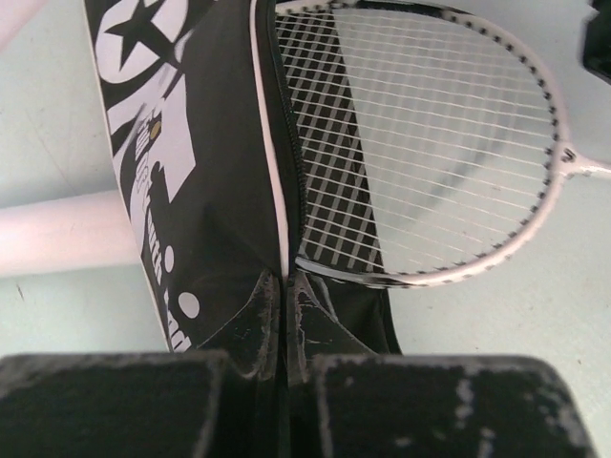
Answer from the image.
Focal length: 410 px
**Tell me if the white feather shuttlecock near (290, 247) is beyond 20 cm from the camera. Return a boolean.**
The camera can't see the white feather shuttlecock from here.

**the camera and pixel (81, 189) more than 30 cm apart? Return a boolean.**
true

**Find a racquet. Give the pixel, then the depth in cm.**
(428, 142), 32 cm

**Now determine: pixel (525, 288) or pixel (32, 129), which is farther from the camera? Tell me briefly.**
Probably pixel (32, 129).

